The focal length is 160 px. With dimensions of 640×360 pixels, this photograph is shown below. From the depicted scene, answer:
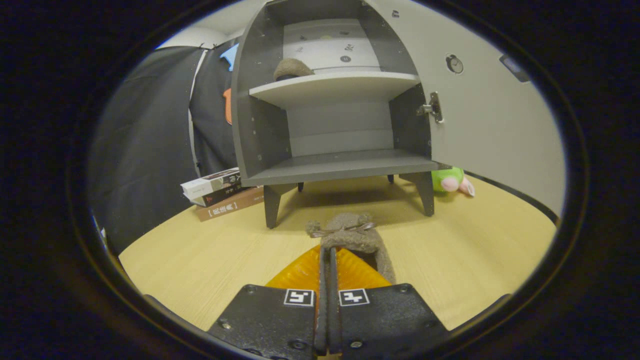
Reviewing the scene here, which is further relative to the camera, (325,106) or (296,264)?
(325,106)

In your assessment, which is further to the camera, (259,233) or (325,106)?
(325,106)

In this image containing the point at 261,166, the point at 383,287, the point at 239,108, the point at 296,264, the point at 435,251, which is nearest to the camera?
the point at 383,287

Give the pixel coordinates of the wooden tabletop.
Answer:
[200, 265]

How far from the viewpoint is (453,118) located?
15.9 centimetres

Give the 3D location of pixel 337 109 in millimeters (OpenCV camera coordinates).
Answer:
(40, -265, 468)

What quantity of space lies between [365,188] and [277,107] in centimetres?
39.5

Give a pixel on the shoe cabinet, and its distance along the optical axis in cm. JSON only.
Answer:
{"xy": [260, 135], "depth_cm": 34.3}

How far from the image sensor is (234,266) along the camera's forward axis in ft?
0.684

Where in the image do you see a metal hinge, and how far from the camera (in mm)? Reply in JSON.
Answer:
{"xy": [434, 107], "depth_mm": 197}

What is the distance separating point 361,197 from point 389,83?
34.1 centimetres

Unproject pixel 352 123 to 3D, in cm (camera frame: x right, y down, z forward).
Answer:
(8.9, -21.7, 48.2)

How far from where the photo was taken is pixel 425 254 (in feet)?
0.600

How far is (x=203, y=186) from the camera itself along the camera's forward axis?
37.8 centimetres

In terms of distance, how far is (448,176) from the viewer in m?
0.304

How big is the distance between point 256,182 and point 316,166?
119mm

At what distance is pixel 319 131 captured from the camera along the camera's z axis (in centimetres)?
50.6

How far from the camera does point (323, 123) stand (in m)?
0.493

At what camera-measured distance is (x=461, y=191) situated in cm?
34.8

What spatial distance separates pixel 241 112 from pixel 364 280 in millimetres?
350
